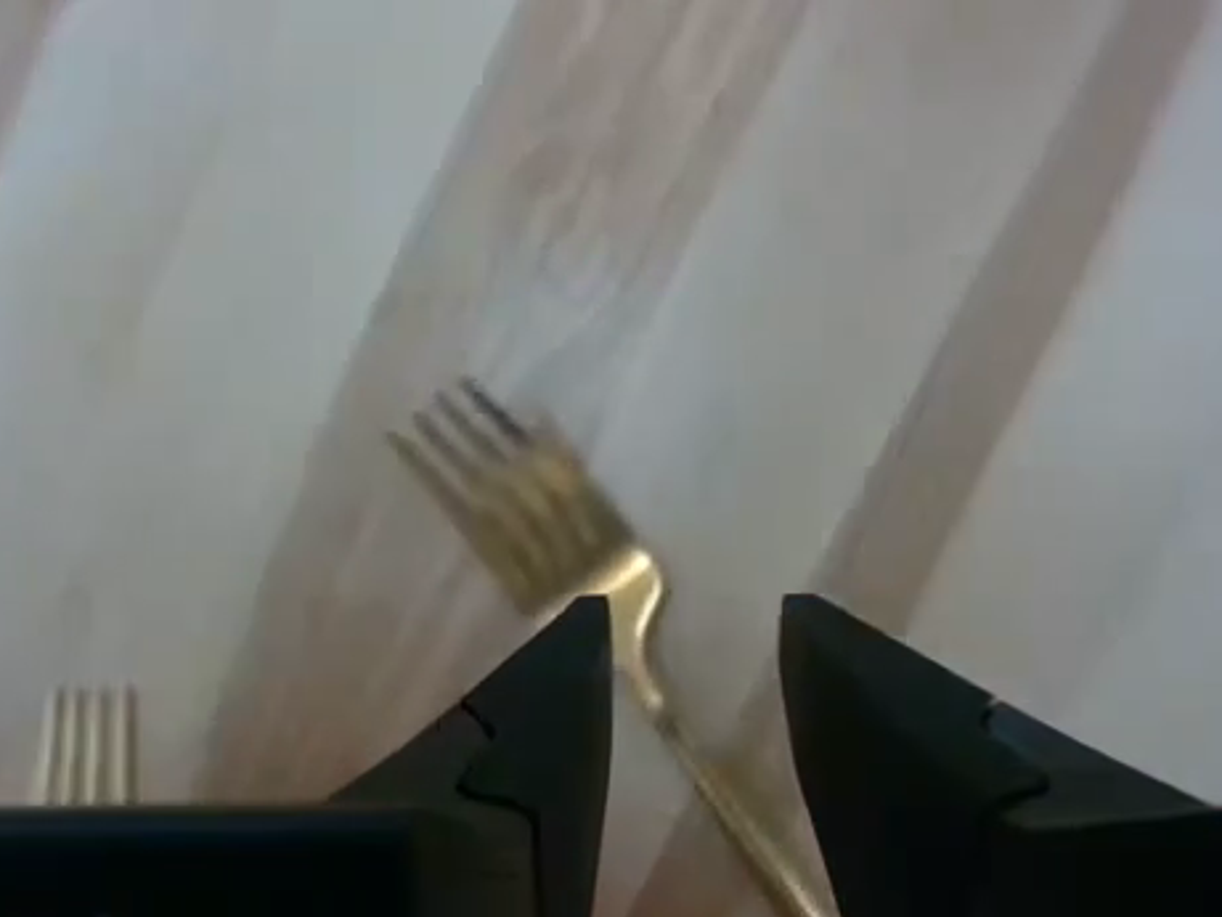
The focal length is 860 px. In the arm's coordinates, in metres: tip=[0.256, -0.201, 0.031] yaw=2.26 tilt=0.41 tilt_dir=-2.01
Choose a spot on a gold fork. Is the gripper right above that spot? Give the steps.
Gold fork: pixel (555, 555)
Where the gripper would land: (718, 603)
Gap right in the picture ~ -0.028 m
Gap up in the picture ~ 0.007 m
Picture right, in the arm's axes = (cos(yaw), sin(yaw)) = (cos(2.26), sin(2.26)) = (-0.636, 0.772)
Picture up, in the arm's axes = (-sin(yaw), cos(yaw)) = (-0.772, -0.636)
Move = gap right * picture right + gap up * picture up = -0.028 * (-0.636, 0.772) + 0.007 * (-0.772, -0.636) = (0.012, -0.026) m
New position = tip + move = (0.256, -0.201) + (0.012, -0.026) = (0.268, -0.227) m
Distance to move = sqrt(0.012**2 + (-0.026)**2) = 0.029 m
Lined up (within 0.02 m)? 0.029 >= 0.02, so no
